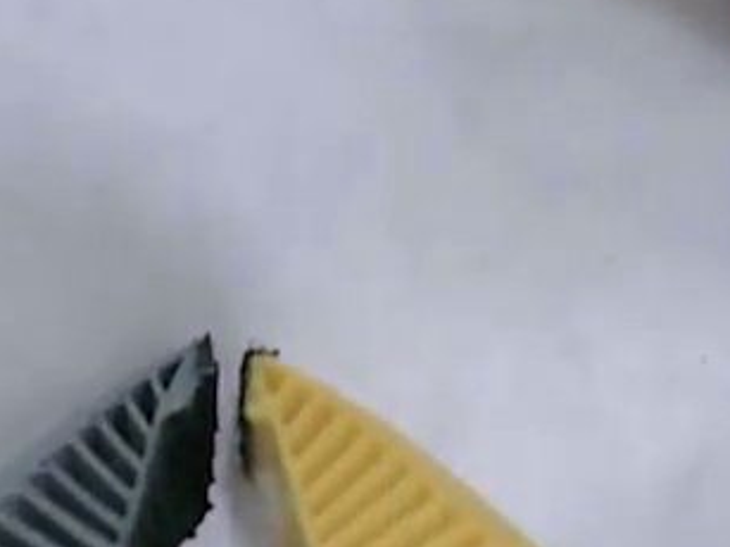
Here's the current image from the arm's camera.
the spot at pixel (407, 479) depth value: 4 inches
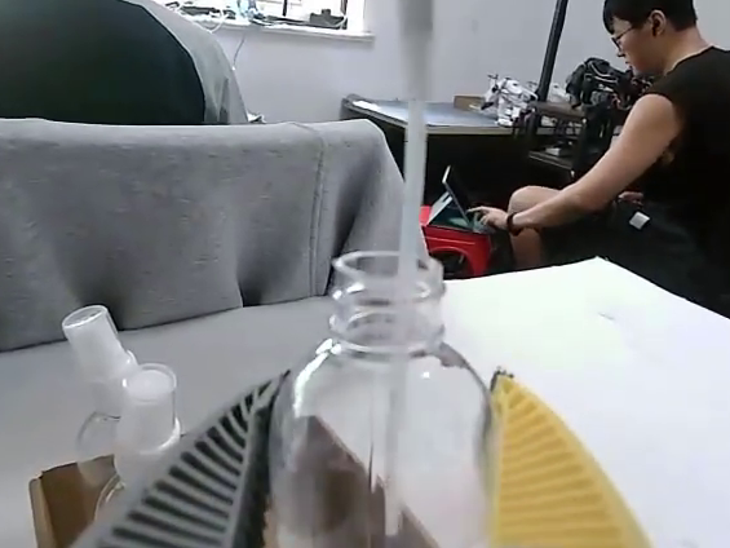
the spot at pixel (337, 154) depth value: 21 inches
